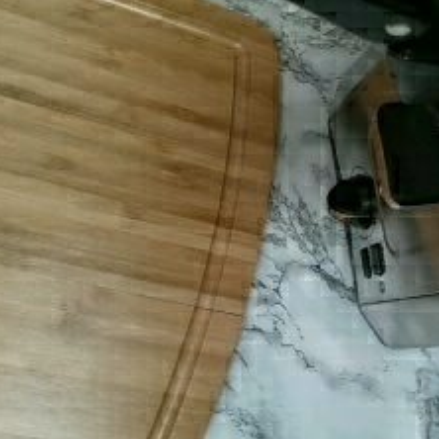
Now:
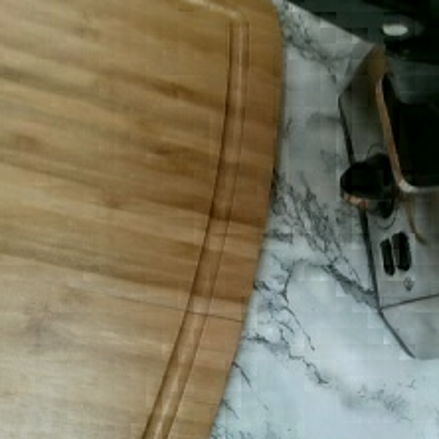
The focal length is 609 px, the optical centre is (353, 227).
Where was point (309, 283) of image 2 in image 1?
[299, 282]
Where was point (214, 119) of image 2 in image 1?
[220, 140]
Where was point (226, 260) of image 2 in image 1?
[229, 263]
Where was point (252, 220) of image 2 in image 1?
[251, 228]
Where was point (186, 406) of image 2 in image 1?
[195, 386]
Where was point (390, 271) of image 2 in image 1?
[368, 275]
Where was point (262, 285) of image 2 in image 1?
[258, 283]
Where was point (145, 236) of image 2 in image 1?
[160, 242]
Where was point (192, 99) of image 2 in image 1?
[201, 124]
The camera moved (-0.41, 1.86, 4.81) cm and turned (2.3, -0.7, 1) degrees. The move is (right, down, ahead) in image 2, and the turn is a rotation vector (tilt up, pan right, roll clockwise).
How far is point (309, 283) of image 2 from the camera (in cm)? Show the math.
In image 1: (299, 282)
Lens distortion: small
Corrected for the turn = (299, 282) rotated by (-2.3, 0.7, -1) degrees = (307, 308)
Disparity in y = 308 − 283 = 25 px
Pixels from centre = 308 − 227 = 81 px
Depth = (focal length × move down − pixels from centre × move ahead) / disparity = (609 × 1.86 − 81 × 4.81) / 25 = (1132.74 − 389.61) / 25 = 743.13 / 25 = 29.7 cm
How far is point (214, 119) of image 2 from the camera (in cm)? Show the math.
In image 1: (220, 140)
Lens distortion: small
Corrected for the turn = (220, 140) rotated by (-2.3, 0.7, -1) degrees = (227, 167)
Disparity in y = 167 − 119 = 48 px
Pixels from centre = 167 − 227 = -60 px
Depth = (focal length × move down − pixels from centre × move ahead) / disparity = (609 × 1.86 − (-60) × 4.81) / 48 = (1132.74 − (-288.6)) / 48 = 1421.34 / 48 = 29.6 cm
